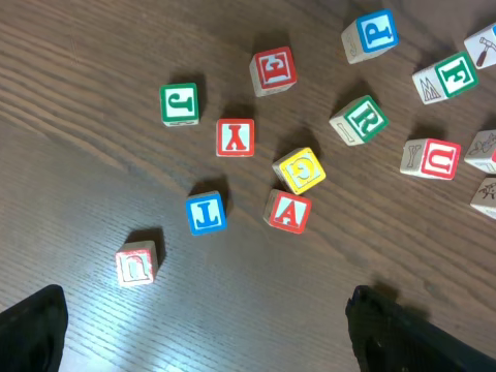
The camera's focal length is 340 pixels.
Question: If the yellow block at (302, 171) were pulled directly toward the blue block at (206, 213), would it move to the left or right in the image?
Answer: left

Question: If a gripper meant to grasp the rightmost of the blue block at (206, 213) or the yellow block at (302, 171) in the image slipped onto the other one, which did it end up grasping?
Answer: the blue block

